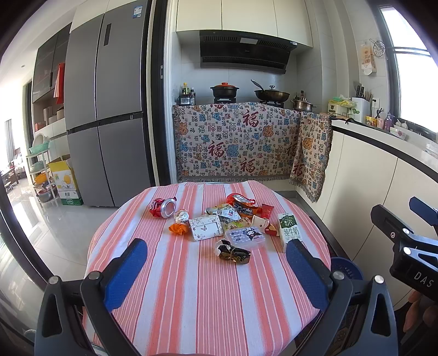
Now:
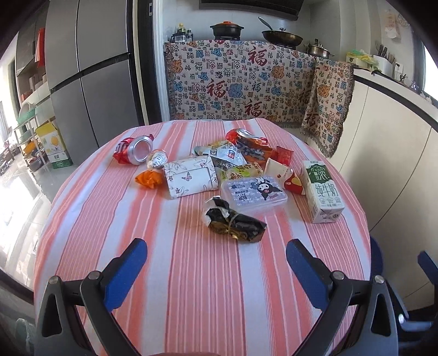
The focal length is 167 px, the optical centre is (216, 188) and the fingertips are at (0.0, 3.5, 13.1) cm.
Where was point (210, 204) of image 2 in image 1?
[219, 243]
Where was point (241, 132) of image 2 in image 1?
[237, 198]
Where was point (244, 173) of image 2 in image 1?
[239, 225]
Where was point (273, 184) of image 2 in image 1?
[256, 231]
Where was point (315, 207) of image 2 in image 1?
[283, 243]
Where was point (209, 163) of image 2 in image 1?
[217, 219]
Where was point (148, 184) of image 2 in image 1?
[178, 232]
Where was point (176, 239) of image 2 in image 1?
[200, 264]
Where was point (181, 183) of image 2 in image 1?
[200, 232]
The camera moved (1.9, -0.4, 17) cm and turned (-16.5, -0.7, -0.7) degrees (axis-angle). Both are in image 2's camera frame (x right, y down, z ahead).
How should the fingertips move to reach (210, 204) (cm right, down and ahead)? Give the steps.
Same point in image 1: (219, 243)
Lens distortion: too large to triangulate
Depth ≈ 21.2 cm
Right of the camera = (x - centre x) × depth / focal length = (210 - 216) × 21.2 / 167 = -0.8 cm
Down from the camera = (y - centre y) × depth / focal length = (204 - 188) × 21.2 / 167 = 2.0 cm
Offset = (right, down, depth) - fingertips = (-0.8, 2.0, 21.2) - (0.0, 3.5, 13.1) = (-0.8, -1.5, 8.1) cm
Would closing now pinch that exact spot? no
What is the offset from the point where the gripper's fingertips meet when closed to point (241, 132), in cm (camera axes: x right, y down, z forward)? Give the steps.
Same point in image 1: (237, 198)
Lens distortion: too large to triangulate
Depth ≈ 31.1 cm
Right of the camera ≈ 4.9 cm
Down from the camera ≈ -11.0 cm
Offset = (right, down, depth) - fingertips = (4.9, -11.0, 31.1) - (0.0, 3.5, 13.1) = (4.9, -14.5, 18.0) cm
Would closing now pinch that exact spot? no
